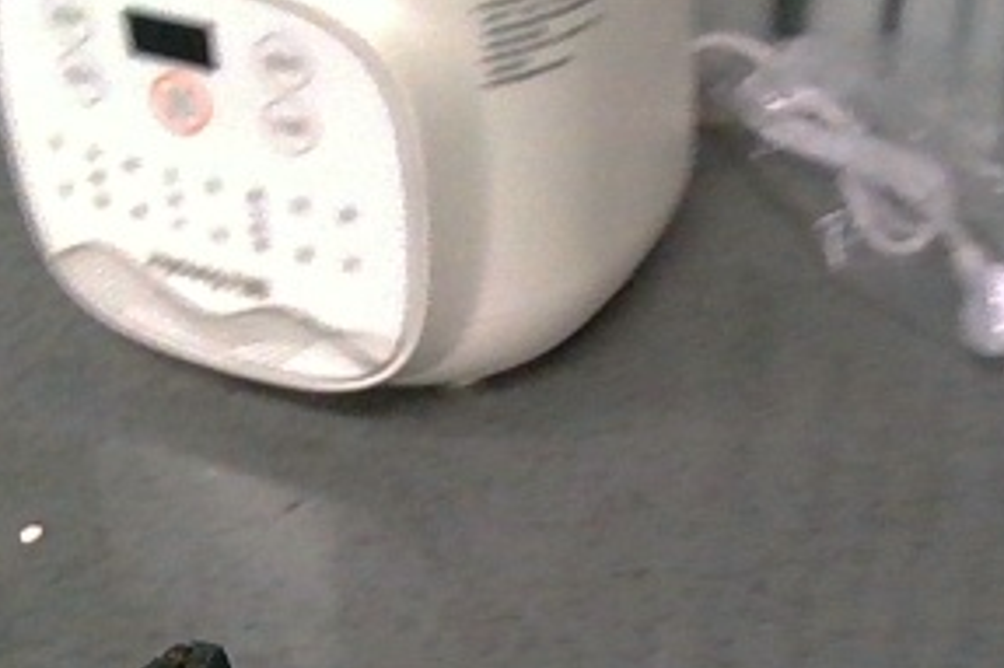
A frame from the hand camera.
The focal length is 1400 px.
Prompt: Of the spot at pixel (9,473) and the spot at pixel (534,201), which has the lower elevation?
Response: The spot at pixel (9,473)

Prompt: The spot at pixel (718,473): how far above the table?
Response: 0.0 inches

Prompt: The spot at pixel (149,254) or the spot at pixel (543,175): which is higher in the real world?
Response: The spot at pixel (543,175)

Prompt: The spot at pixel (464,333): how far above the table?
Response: 2.0 inches

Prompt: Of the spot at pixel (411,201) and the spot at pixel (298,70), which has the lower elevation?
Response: The spot at pixel (411,201)

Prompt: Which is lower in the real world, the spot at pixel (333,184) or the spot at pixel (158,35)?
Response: The spot at pixel (333,184)

